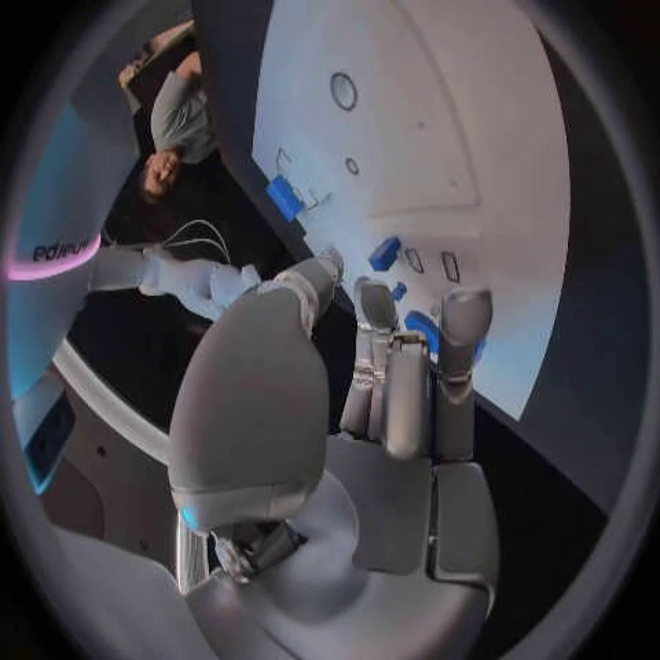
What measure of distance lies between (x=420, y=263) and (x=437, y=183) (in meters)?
0.069

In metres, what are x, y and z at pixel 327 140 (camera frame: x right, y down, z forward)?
(-0.004, -0.126, 0.125)

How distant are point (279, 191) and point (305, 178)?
0.316ft

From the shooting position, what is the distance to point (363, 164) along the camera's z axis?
11.8 cm

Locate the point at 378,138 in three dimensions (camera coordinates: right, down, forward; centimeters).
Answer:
(2.8, -9.7, 9.2)

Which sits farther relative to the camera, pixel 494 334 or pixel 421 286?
pixel 421 286

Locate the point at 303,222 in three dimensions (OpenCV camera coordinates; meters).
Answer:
(-0.057, -0.166, 0.330)

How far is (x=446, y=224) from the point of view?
0.104 metres

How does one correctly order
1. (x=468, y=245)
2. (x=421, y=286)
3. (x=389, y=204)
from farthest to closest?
(x=421, y=286), (x=389, y=204), (x=468, y=245)

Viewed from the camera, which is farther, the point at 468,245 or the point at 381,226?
the point at 381,226

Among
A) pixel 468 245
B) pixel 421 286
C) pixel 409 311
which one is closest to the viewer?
pixel 468 245

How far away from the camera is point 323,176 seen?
0.178 m

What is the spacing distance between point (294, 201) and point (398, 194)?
0.194 metres

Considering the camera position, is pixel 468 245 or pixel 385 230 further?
pixel 385 230

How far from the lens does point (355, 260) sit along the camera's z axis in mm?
267

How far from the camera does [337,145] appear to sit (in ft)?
0.400

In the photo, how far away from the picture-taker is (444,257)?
12.0 cm

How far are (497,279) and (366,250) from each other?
15.3 cm

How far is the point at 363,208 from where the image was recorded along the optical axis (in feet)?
0.523

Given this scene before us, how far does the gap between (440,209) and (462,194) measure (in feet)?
0.084

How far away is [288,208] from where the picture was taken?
0.852 feet

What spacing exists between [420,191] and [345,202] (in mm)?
103

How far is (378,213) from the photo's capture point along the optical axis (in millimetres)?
152
